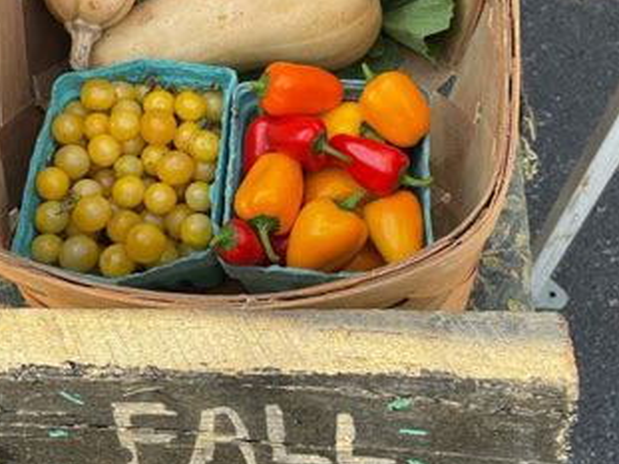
Input: delta depth the point at (550,72) vs the point at (202,136)? Report lengths in centimetres. Roughly is fine. Digits only.
Output: 60
Input: How far do you reckon the red pepper at (377,164) is from the point at (202,136)? Report lengths in centimetres. Roughly is fine. Digits only.
Output: 11
Input: Camera-to-red pepper at (377,164) range? Report lengths in centimetres. Roughly is fine. Digits only.
Output: 94
Input: Estimate the real-world distance between the point at (592,329) and the point at (550,72). Report lengths in centimetres. Roughly is fine. Digits only.
Output: 28
Input: Depth to the point at (592,329), please. Report lengths in centimetres. Roughly is fine. Digits only.
Output: 141
Input: I want to know how far the point at (154,70) is from the camera. Report lengths in centimetres. Roughly is fine. Digits only.
Output: 100
